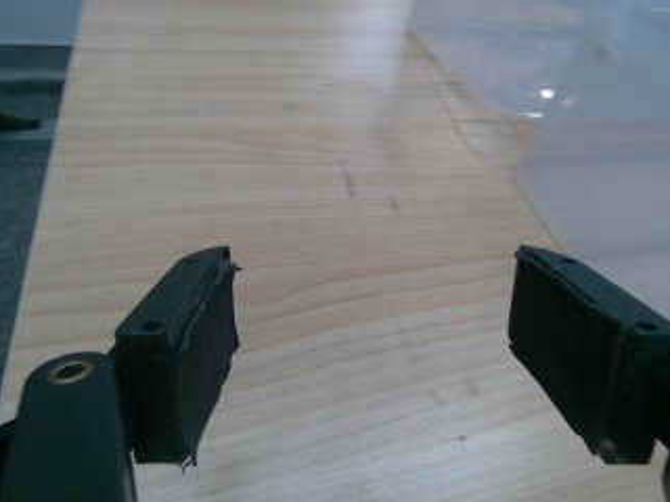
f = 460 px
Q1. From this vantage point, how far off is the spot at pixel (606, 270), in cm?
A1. 21.3

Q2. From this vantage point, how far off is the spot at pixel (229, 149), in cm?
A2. 24.8

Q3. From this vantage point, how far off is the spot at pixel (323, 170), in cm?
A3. 24.8

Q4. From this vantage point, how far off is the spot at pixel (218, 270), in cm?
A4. 9.0

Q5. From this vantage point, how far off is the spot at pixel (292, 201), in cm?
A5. 22.9

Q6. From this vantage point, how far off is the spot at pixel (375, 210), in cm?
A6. 23.3

